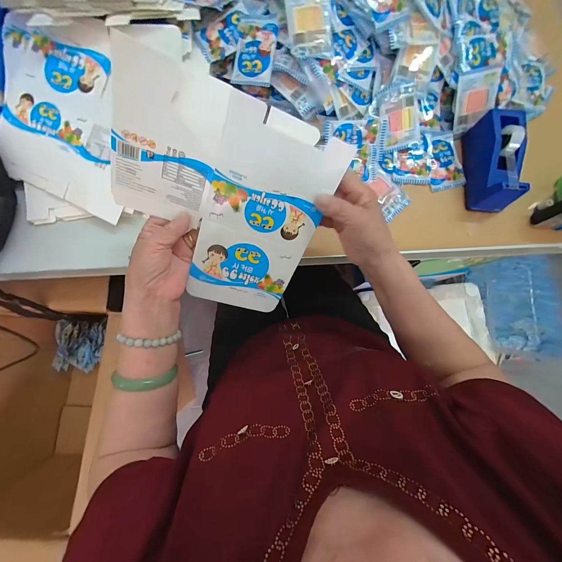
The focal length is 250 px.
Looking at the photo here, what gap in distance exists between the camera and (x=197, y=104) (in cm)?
24.5

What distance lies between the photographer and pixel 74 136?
0.409 m

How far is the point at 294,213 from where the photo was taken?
319 millimetres

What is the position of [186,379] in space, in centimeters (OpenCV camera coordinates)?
(-35.8, 37.1, 95.9)

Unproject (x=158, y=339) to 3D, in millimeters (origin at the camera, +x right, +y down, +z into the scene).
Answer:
(-153, 73, 317)

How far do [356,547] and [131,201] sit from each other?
14.29 inches

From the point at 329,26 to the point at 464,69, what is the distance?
0.236 m

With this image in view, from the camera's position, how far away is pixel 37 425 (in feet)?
2.114

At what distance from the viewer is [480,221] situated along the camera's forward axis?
443 millimetres

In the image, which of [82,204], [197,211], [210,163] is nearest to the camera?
[210,163]

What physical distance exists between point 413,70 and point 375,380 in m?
0.495

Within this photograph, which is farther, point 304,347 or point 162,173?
point 304,347

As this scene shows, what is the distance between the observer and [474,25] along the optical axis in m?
0.427

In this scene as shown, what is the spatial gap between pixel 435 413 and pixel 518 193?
1.236ft

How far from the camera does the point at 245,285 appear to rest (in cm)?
37.7

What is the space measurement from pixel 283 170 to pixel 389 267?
17.3cm

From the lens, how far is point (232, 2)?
430 mm

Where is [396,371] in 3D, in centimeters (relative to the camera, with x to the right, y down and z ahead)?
(12.6, 9.9, 27.9)

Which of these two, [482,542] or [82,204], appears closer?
[482,542]

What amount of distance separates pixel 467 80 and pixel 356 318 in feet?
1.556

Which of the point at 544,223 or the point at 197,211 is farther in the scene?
the point at 544,223

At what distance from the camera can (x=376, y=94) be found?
437 millimetres

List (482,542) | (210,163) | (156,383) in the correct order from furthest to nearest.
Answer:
(156,383)
(210,163)
(482,542)
